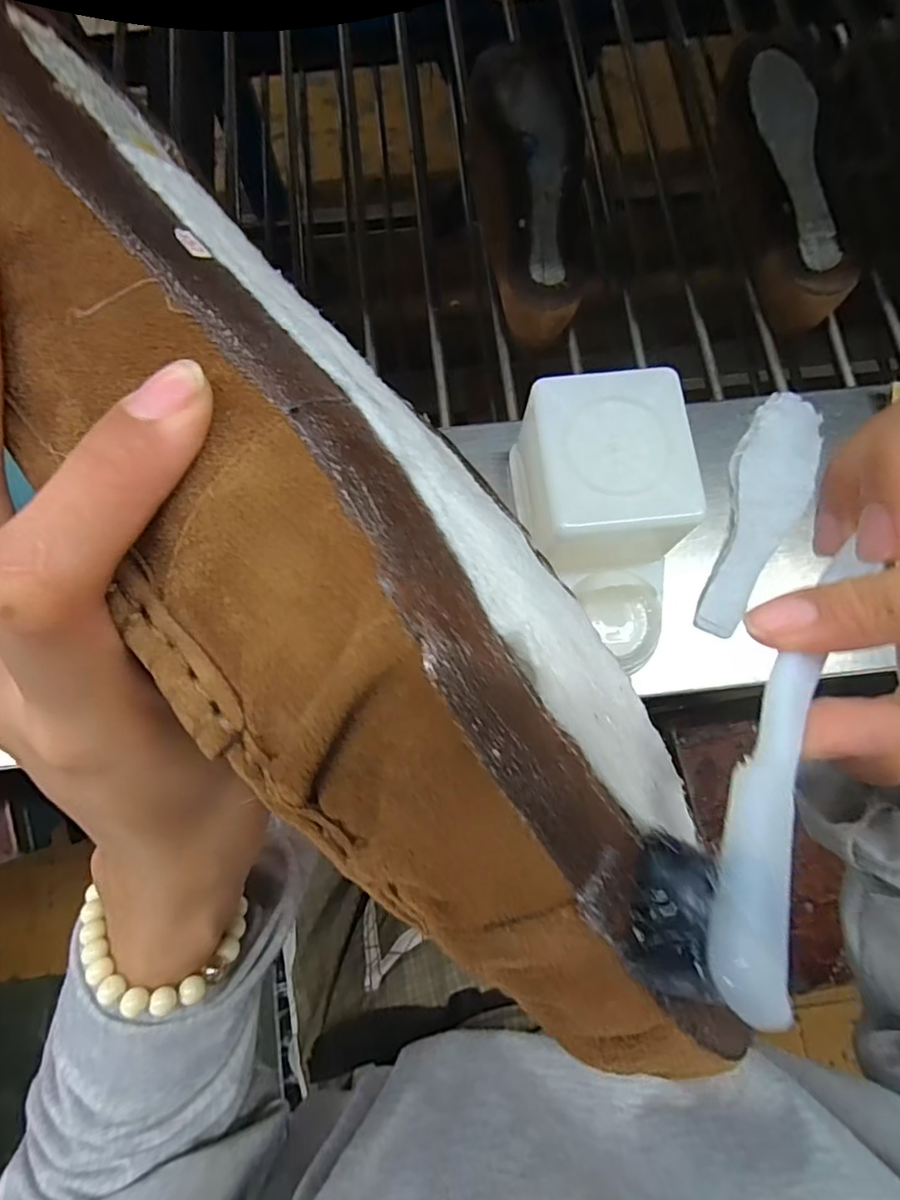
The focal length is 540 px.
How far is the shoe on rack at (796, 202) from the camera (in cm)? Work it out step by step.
Endpoints: (749, 37), (814, 329)
True span ~ 28.4 cm
Span in the image = sqrt((814 - 749)**2 + (329 - 37)**2) = 299 px
Depth = focal length * true span / span in the image = 540 * 28.4 / 299 = 51.3 cm
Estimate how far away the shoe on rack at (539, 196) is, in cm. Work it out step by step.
Endpoints: (513, 42), (546, 345)
True span ~ 28.2 cm
Span in the image = sqrt((546 - 513)**2 + (345 - 42)**2) = 305 px
Depth = focal length * true span / span in the image = 540 * 28.2 / 305 = 49.9 cm
